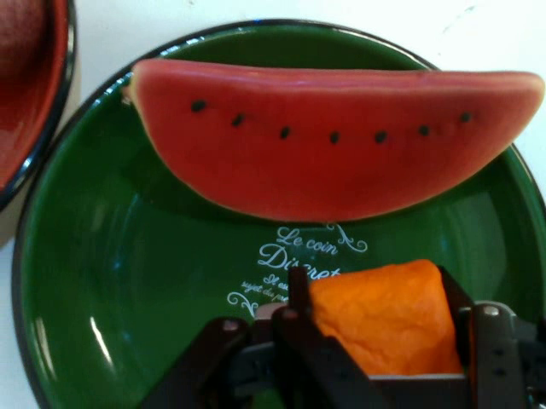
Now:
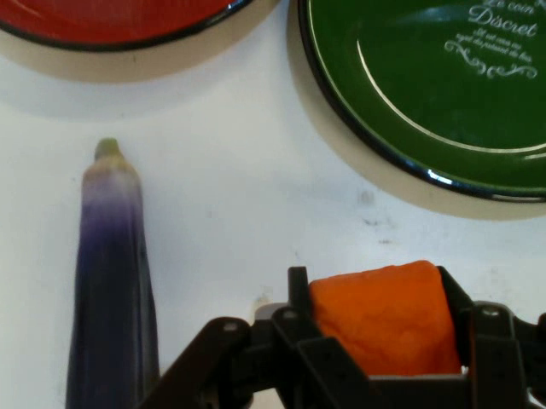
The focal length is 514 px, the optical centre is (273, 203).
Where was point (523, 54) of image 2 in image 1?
hidden
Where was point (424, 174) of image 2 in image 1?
out of view
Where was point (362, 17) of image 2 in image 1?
[120, 261]
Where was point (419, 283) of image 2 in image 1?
moved
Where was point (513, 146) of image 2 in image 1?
out of view
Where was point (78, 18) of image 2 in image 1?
out of view
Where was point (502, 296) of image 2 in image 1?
out of view
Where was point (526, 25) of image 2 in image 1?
[327, 271]
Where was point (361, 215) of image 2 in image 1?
out of view
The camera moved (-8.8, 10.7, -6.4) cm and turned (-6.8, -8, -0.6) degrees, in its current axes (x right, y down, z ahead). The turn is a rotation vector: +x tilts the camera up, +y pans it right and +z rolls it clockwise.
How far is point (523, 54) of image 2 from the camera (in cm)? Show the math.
In image 1: hidden, so can't triangulate
Depth ≈ 29.8 cm
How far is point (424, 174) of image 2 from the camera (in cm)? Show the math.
In image 1: out of view, so can't triangulate
Depth ≈ 27.3 cm
